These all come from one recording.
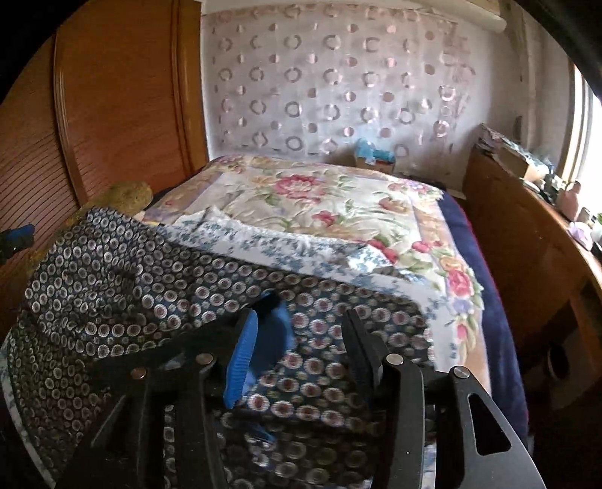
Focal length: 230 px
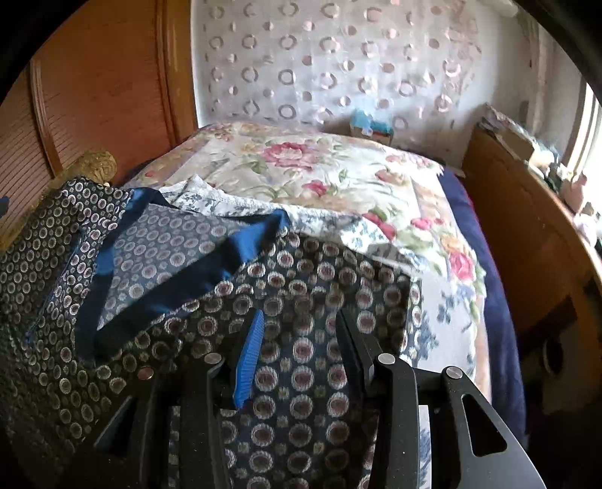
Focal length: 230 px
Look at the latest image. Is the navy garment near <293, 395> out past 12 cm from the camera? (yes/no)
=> yes
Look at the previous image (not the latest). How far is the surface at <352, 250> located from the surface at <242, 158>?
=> roughly 103.6 cm
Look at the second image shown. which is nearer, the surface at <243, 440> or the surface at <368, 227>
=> the surface at <243, 440>
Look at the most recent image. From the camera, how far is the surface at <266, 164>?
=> roughly 92.3 cm
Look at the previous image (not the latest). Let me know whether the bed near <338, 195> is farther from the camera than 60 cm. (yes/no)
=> yes
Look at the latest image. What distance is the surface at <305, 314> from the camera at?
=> roughly 18.6 cm
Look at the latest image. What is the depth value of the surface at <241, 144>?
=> roughly 106.8 cm
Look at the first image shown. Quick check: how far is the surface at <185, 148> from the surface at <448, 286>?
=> roughly 146.9 cm
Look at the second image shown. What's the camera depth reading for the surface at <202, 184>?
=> roughly 79.5 cm
